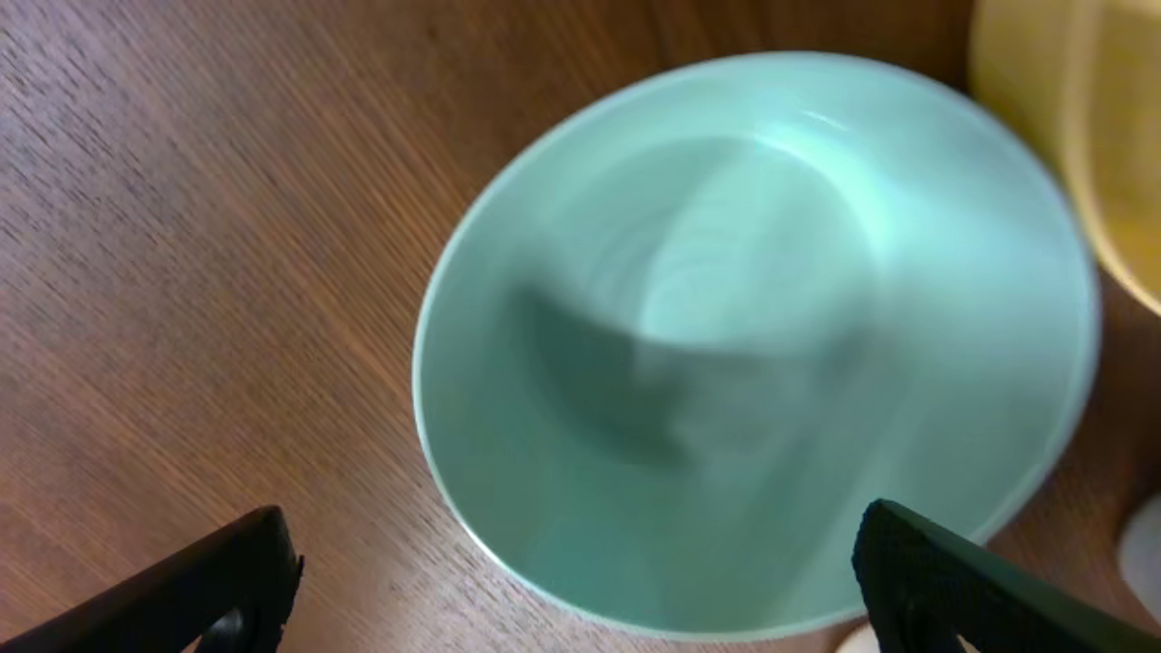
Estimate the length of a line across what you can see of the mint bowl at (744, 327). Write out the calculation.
True size ≈ 12.4 cm
Opposite edges: (454, 514), (1049, 176)
Apparent size = sqrt((1049 - 454)^2 + (514 - 176)^2) = 684 px
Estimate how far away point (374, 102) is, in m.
0.133
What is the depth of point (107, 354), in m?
0.159
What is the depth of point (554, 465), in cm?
15.4
